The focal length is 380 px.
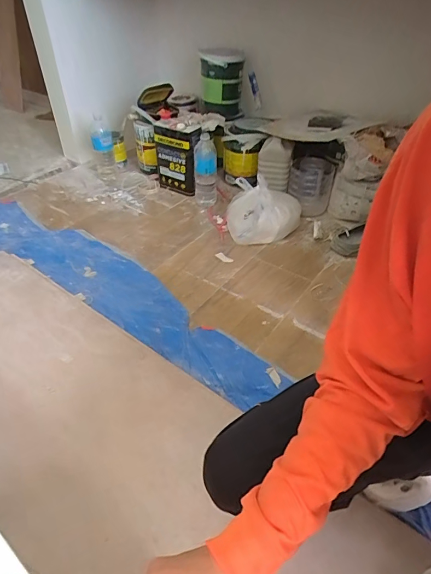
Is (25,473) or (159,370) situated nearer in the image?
(25,473)

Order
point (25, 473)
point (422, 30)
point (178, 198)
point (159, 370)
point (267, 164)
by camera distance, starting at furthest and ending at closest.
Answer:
point (422, 30) → point (178, 198) → point (267, 164) → point (159, 370) → point (25, 473)

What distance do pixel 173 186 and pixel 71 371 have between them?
2.889 ft

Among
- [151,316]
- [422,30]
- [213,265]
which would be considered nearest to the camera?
[151,316]

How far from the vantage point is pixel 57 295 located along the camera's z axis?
101.1cm

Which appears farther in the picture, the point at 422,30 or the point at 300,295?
the point at 422,30

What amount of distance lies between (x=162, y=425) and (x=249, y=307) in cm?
39.7

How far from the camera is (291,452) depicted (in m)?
0.39

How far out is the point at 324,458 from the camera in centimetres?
35.6

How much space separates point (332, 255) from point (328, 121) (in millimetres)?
490

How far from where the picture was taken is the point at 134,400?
76.6 cm

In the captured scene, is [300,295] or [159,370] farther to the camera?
[300,295]

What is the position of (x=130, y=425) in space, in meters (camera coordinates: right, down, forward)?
(-0.163, 0.264, 0.729)

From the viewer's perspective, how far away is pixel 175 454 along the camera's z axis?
2.252ft

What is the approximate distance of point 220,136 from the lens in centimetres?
144.9

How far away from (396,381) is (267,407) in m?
0.22

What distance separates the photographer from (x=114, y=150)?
1.54m

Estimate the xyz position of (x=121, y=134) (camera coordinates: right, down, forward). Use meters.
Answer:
(-0.387, -0.625, 1.565)

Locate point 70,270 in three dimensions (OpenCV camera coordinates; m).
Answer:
(-0.429, -0.049, 1.126)

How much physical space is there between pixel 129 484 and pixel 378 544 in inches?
15.81

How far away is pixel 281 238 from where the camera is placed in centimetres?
122.7

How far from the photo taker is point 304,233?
1.27 m

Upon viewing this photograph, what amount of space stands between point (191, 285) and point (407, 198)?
0.84 meters
